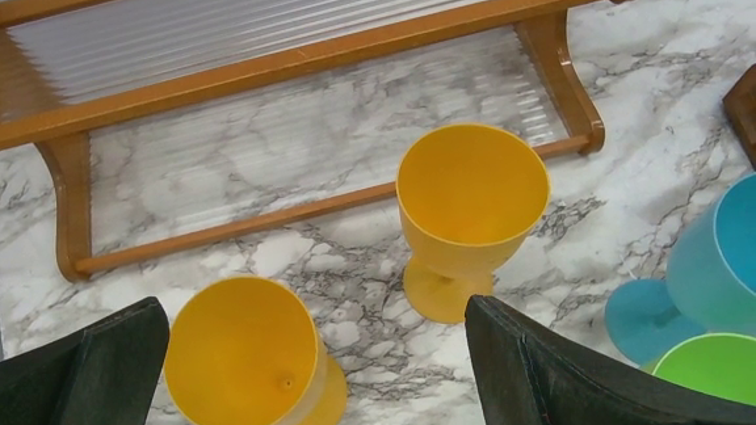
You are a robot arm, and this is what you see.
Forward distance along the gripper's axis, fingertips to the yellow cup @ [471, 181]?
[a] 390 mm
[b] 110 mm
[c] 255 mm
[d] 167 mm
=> d
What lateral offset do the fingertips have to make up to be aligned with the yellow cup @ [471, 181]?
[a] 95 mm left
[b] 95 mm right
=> b
